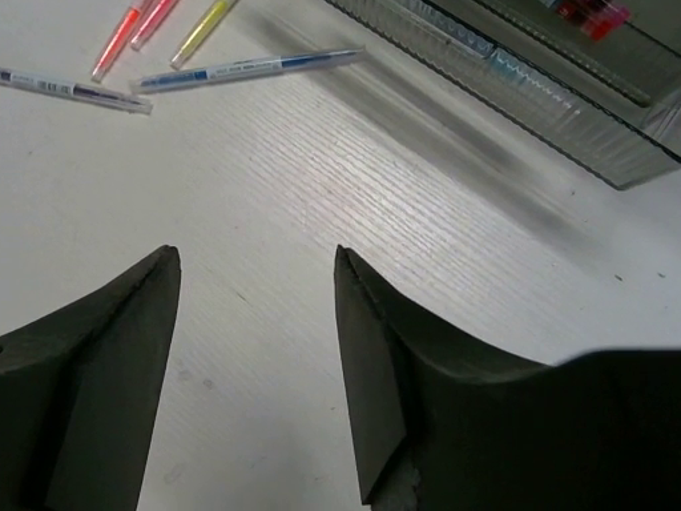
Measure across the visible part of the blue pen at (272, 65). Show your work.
True span ≈ 15.2 cm
Edges: (131, 87), (363, 52)
Apparent span = sqrt((363 - 131)^2 + (87 - 52)^2) = 235 px
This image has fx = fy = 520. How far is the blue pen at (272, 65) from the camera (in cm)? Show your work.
Distance from the camera = focal length * true span / apparent span = 520 * 15.2 / 235 = 33.6 cm
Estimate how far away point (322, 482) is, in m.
0.279
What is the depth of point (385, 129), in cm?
31.7
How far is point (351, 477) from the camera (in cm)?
27.8
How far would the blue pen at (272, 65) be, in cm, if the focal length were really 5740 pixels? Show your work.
Distance from the camera = focal length * true span / apparent span = 5740 * 15.2 / 235 = 371.3 cm
